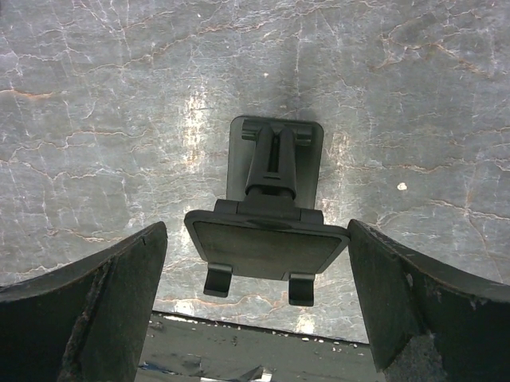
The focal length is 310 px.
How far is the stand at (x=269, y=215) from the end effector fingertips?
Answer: 0.8 inches
